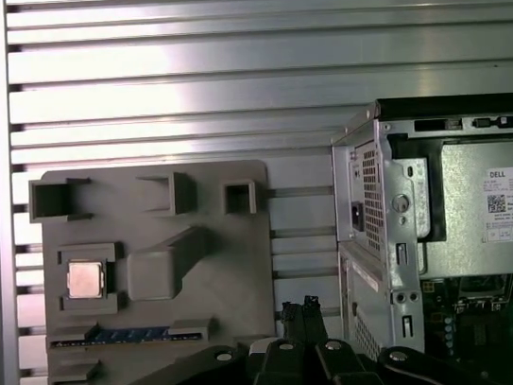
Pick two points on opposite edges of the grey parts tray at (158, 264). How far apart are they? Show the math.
True size: about 21.7 cm
Opposite edges: (45, 282), (270, 269)
Size in the image = sqrt((270 - 45)^2 + (282 - 269)^2) = 225 px
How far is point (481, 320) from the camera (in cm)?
35.0
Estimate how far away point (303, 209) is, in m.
0.369
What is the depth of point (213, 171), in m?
0.364
